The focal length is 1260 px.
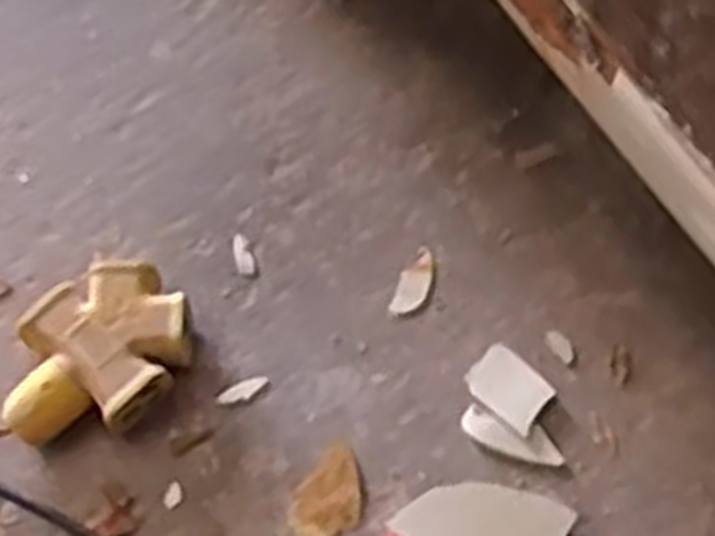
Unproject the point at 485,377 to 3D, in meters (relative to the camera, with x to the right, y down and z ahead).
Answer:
(0.075, 0.064, 0.735)

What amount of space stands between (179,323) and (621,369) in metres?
0.258

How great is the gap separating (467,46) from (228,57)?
0.526 feet

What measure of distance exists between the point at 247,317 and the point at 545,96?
0.241 metres

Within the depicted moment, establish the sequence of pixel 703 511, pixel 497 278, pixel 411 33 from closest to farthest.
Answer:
pixel 703 511
pixel 497 278
pixel 411 33

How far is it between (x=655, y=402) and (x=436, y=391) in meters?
0.128

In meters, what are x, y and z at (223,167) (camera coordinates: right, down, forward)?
(-0.084, -0.063, 0.806)

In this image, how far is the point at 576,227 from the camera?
777mm

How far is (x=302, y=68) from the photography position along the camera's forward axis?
841 mm

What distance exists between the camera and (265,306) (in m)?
0.770

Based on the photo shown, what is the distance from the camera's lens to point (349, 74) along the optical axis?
2.742 feet

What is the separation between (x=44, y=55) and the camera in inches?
33.67

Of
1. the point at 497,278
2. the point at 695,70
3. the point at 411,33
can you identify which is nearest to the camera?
the point at 695,70

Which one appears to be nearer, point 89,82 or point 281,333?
point 281,333

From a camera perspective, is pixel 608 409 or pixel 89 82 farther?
pixel 89 82

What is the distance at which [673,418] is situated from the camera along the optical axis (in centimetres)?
71.9

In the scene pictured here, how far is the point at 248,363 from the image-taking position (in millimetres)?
754

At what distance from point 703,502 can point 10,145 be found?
480 mm

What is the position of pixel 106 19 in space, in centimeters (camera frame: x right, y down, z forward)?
(-16.9, -16.8, 86.7)

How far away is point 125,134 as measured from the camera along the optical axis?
0.824 meters

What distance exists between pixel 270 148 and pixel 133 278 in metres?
0.135

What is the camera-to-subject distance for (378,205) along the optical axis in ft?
2.619

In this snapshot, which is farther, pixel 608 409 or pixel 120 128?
pixel 120 128
